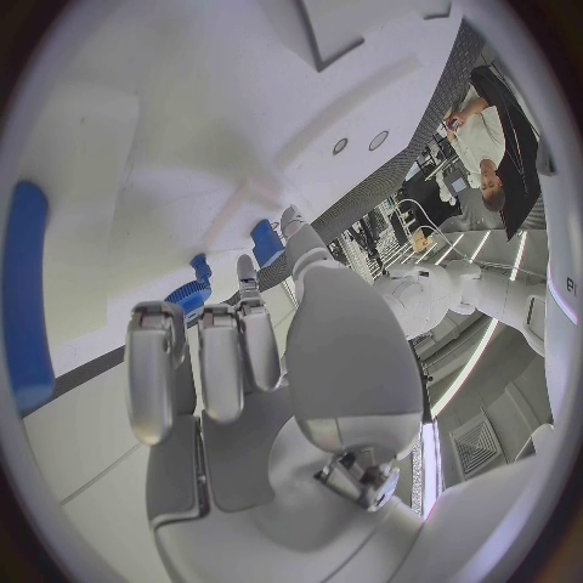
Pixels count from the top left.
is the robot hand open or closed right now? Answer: The hand is open, with its fingers partly curled and nothing held in them.
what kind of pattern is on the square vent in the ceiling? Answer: It has nested concentric squares formed by its slats.
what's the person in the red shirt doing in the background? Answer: The shirt is white, not red; they seem to be looking at something in their hands.
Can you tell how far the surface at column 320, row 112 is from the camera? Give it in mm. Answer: 68 mm.
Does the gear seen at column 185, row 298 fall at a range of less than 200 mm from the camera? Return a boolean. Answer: True
